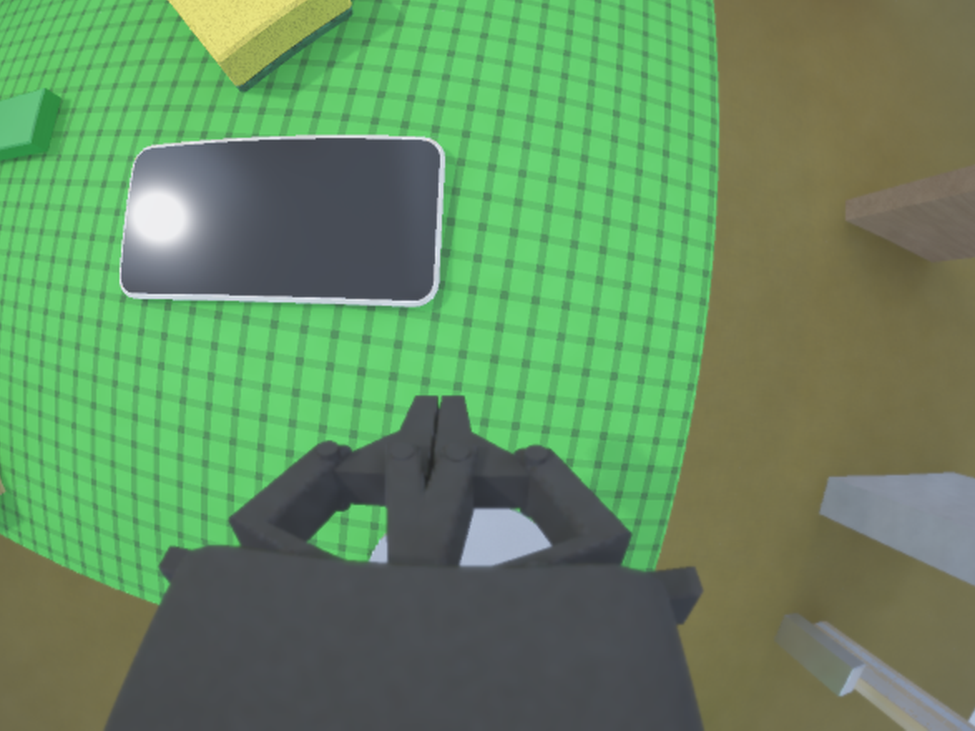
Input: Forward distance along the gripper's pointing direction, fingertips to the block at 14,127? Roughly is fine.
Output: 9 cm
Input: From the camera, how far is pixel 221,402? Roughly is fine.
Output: 19 cm
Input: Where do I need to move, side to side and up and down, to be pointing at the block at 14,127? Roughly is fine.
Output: left: 23 cm; up: 9 cm
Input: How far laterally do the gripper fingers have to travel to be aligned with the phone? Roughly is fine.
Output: left: 7 cm
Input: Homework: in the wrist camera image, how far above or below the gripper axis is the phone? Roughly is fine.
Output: up: 3 cm
